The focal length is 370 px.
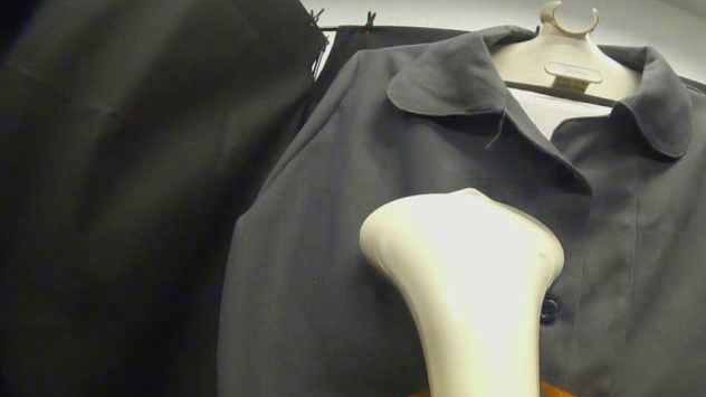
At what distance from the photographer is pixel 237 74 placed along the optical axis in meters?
0.86

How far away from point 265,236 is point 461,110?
0.542ft

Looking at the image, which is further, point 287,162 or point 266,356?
point 287,162

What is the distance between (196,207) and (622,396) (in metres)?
0.80

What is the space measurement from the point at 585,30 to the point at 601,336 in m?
0.34

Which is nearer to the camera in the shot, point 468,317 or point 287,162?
point 468,317

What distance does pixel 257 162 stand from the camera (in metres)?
0.94

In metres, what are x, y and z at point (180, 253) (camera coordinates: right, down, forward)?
(-0.380, 0.113, 0.712)

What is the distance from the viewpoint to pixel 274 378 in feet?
0.65

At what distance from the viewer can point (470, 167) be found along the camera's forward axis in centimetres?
23.3

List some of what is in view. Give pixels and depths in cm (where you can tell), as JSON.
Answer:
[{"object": "hanger", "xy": [568, 60]}, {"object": "garment steamer", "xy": [474, 323], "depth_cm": 10.9}, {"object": "dark shirt", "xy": [661, 267], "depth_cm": 16.9}]

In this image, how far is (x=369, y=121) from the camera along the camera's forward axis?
0.27m

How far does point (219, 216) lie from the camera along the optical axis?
2.704ft

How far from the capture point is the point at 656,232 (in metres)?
0.18

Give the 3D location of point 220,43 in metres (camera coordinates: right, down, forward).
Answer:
(-0.363, -0.424, 0.779)

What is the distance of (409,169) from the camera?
247 mm

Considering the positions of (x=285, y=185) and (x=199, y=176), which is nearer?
(x=285, y=185)

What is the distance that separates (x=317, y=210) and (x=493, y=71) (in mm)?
174
